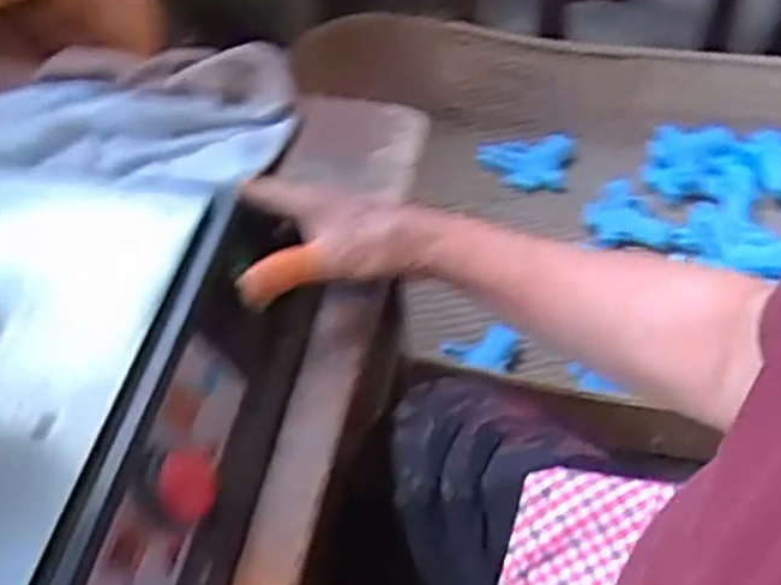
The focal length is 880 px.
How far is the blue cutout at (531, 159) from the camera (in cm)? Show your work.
Opposite edges: (477, 159), (574, 157)
Real size ≈ 15.5 cm
Size in the image = √((574 − 477)² + (159 − 157)²) = 97 px
Distance = focal length × real size ÷ size in the image = 880 × 15.5 ÷ 97 = 140.6 cm
